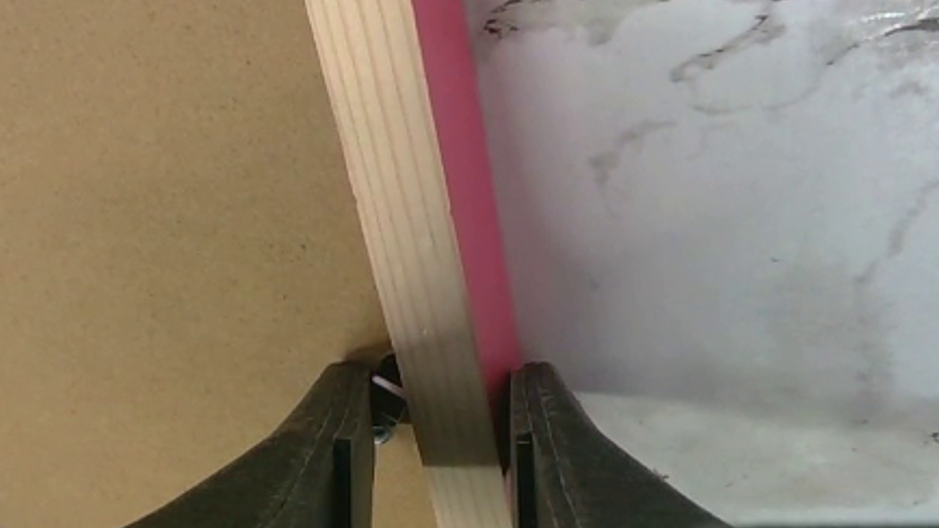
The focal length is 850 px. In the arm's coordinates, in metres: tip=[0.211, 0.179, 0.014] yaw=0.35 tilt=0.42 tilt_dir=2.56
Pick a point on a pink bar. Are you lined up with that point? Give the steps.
Pink bar: at (494, 351)
Where the gripper would land: (449, 383)
Offset right in the image ≈ 0.008 m
Offset up in the image ≈ 0.009 m
Image right, in the arm's axes = (cos(yaw), sin(yaw)) = (cos(0.35), sin(0.35)) = (0.939, 0.343)
Image up, in the arm's axes = (-sin(yaw), cos(yaw)) = (-0.343, 0.939)
Move = offset right * image right + offset up * image up = 0.008 * (0.939, 0.343) + 0.009 * (-0.343, 0.939) = (0.004, 0.011) m
Target = tip + move = (0.211, 0.179) + (0.004, 0.011) = (0.215, 0.190) m
Distance to move = sqrt(0.004^2 + 0.011^2) = 0.012 m
Lined up (within 0.02 m)? 0.012 < 0.02, so yes
